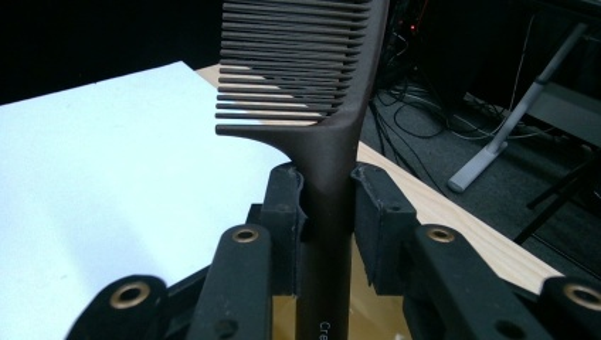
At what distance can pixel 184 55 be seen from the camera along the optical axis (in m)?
0.73

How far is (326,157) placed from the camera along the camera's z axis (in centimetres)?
9.4

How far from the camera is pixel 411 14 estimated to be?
1.73 metres

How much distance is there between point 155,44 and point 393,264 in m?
0.73

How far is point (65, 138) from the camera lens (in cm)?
31.6

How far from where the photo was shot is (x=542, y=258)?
1.06 m

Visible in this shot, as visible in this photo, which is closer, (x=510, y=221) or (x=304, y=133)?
(x=304, y=133)

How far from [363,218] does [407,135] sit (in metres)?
1.53

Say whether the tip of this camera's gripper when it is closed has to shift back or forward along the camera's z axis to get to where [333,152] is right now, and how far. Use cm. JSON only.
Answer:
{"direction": "back", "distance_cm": 1.9}

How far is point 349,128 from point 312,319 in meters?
0.06

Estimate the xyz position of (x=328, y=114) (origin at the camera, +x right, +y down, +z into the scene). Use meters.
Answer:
(0.009, -0.017, 0.095)

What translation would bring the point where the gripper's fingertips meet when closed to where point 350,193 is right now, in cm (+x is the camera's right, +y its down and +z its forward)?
(0.7, 0.1, -1.5)

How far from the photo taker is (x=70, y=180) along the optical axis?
0.28 metres

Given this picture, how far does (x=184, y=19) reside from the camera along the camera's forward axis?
68.7cm

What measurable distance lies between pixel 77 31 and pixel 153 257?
52.8 cm

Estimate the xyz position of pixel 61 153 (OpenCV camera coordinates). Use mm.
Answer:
(-233, -15, 299)

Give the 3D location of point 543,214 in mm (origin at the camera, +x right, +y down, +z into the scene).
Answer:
(685, 127, 860)

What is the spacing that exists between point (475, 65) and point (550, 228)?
714mm

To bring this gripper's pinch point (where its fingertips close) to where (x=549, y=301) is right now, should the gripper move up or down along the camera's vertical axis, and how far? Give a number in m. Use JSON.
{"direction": "down", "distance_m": 0.019}

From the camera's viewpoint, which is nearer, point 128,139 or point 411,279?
point 411,279

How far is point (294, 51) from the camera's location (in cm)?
9.5

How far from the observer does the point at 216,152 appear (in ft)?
1.07

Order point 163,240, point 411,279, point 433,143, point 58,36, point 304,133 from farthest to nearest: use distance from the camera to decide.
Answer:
point 433,143
point 58,36
point 163,240
point 304,133
point 411,279

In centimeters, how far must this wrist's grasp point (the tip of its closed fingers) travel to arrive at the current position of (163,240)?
18.6

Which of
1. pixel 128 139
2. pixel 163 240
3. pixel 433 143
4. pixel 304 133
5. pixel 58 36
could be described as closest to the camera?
pixel 304 133

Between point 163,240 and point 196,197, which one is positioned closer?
point 163,240

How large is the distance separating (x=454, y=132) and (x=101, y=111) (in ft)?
5.25
